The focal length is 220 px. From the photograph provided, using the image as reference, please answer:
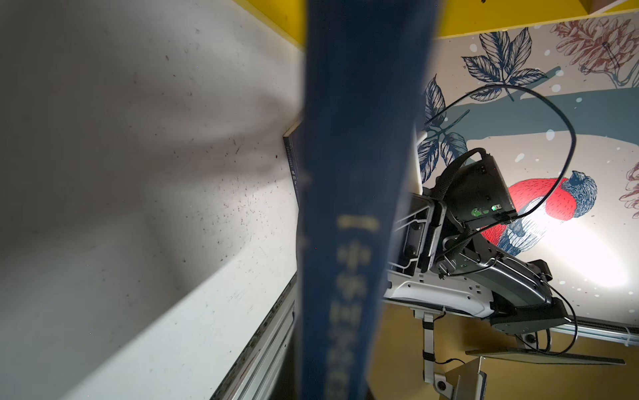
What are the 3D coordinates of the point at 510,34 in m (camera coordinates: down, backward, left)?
(-0.371, -0.556, -0.475)

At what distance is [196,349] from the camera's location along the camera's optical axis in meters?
0.19

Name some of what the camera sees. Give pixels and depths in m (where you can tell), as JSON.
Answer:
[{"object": "wall", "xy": [584, 252], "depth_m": 0.610}, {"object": "navy book", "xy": [345, 173]}]

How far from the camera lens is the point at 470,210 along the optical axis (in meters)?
0.25

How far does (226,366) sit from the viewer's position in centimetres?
22.6

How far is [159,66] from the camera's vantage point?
0.490ft

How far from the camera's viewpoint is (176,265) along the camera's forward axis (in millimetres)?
167

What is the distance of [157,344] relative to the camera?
0.16 m

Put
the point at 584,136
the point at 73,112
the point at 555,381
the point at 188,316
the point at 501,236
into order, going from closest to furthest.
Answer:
the point at 73,112 → the point at 188,316 → the point at 584,136 → the point at 501,236 → the point at 555,381

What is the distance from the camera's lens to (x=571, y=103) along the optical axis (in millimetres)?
545

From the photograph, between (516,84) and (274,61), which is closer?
(274,61)

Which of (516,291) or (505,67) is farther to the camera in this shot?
(505,67)

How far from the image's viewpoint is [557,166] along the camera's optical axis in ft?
1.90

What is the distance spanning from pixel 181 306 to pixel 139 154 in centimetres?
10.9

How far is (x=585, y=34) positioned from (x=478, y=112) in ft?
0.80

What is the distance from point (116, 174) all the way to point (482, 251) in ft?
1.39

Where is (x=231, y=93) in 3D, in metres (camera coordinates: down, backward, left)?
(-0.091, -0.218, 0.084)

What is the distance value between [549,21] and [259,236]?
0.47 meters
